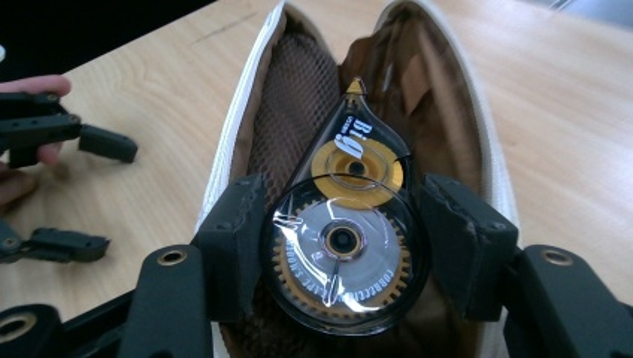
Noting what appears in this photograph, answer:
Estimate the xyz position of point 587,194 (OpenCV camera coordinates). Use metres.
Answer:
(0.170, 0.010, 0.201)

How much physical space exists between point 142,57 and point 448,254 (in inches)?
15.91

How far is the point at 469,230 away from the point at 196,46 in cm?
37.8

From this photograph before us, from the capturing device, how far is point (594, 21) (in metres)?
0.30

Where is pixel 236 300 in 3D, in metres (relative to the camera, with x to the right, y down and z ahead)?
(-0.018, 0.027, 0.072)

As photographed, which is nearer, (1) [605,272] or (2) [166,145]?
(1) [605,272]

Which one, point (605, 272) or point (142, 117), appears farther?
point (142, 117)

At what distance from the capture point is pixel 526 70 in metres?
0.28

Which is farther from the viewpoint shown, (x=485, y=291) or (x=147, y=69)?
(x=147, y=69)

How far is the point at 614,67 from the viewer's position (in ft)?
0.87

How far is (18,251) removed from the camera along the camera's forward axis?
18.3 cm

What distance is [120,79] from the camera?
1.145 feet

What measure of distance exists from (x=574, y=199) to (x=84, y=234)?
306 mm

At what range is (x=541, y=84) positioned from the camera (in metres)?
0.26

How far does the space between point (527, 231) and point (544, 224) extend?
12 millimetres

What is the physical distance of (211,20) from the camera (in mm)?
402

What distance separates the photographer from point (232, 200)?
0.268 ft
